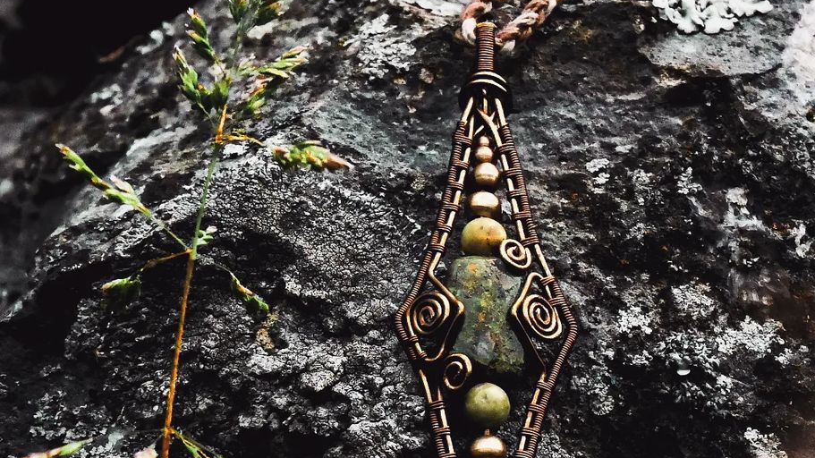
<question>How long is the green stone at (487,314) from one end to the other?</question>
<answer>Approx. 1.7 centimetres</answer>
